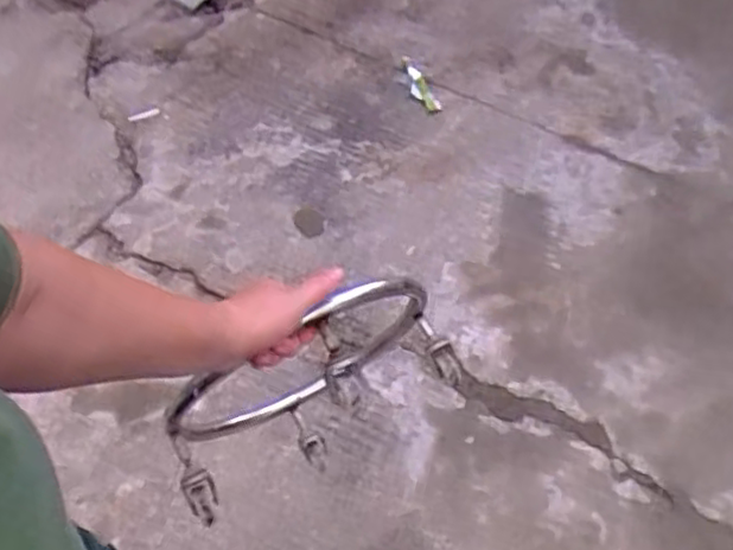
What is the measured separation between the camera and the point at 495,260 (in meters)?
1.58

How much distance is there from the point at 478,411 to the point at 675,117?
37.08 inches

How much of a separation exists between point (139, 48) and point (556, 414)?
4.062 ft

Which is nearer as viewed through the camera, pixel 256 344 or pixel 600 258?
pixel 256 344

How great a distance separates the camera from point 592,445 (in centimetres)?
137.9

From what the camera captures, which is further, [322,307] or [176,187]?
[176,187]

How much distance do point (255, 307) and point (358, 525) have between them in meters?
0.78

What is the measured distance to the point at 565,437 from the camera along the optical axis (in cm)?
138.5

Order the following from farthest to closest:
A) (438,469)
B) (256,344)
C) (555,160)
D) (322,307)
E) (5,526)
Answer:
(555,160) > (438,469) > (322,307) > (256,344) > (5,526)

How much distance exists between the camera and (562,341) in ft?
4.84

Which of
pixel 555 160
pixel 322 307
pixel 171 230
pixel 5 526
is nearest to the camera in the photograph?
pixel 5 526

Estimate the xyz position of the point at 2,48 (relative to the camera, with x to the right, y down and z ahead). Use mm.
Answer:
(-836, -522, 1755)

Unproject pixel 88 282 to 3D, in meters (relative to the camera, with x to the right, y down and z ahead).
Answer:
(-0.164, 0.005, 0.451)

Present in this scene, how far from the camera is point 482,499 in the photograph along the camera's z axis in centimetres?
131.8

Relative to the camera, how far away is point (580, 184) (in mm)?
1710

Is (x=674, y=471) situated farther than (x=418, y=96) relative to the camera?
No

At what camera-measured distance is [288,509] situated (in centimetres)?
128.1

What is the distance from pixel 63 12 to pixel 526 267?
122.6 centimetres

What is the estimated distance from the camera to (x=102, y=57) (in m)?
1.77

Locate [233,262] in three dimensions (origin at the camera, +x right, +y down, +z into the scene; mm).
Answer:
(-262, -24, 1497)

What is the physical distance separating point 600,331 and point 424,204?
1.477 feet

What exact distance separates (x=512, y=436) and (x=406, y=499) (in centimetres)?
23.1

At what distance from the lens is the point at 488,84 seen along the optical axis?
1830mm
